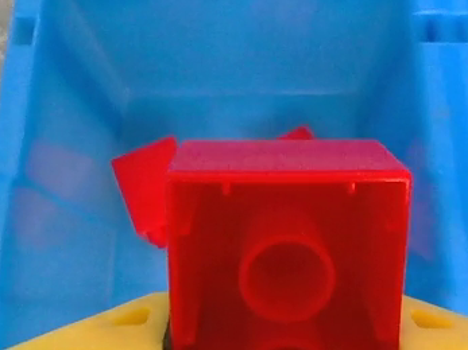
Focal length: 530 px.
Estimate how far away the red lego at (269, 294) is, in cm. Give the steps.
Actual span ≈ 2.9 cm
Endpoints: (170, 294), (401, 294)
Span in pixels = 401 − 170 = 231 px
Depth = focal length × actual span / span in pixels = 530 × 2.9 / 231 = 6.7 cm
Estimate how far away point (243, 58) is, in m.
0.253
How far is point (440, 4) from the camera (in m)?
0.187
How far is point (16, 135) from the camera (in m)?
0.169
